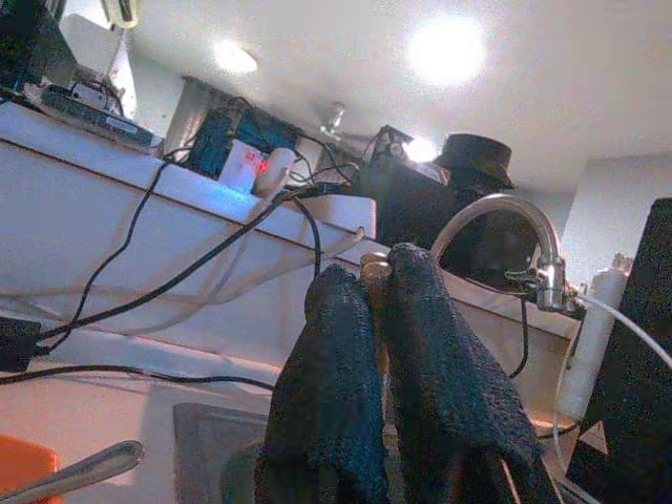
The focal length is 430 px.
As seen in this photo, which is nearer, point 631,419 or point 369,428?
point 369,428

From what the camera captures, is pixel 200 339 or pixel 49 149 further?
pixel 200 339

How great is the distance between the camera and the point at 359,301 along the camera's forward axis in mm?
83

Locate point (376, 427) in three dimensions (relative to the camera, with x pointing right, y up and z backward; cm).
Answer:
(0.5, -2.5, -6.2)

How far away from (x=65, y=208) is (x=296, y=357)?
1.501ft

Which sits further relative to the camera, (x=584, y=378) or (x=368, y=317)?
(x=584, y=378)

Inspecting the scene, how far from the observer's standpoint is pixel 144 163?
0.448 metres

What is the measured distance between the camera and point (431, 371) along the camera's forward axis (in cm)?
6.5

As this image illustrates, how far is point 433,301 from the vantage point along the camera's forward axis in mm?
79

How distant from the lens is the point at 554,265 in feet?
1.346

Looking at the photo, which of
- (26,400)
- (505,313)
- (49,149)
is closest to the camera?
(26,400)

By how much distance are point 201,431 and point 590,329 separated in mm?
578

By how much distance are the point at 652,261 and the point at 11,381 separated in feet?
2.577

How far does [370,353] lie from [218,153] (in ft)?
1.702

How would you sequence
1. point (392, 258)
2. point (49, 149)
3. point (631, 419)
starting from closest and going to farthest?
1. point (392, 258)
2. point (49, 149)
3. point (631, 419)

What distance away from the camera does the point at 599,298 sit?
672 millimetres

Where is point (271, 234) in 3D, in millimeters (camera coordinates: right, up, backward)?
(-84, 22, -522)

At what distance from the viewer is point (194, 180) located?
18.53 inches

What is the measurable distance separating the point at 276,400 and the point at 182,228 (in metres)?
0.446

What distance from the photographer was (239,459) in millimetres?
405

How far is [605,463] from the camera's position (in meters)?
0.585

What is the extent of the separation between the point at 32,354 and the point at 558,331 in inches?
29.73

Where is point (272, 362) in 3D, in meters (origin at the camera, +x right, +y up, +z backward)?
(-0.088, -0.144, -0.556)
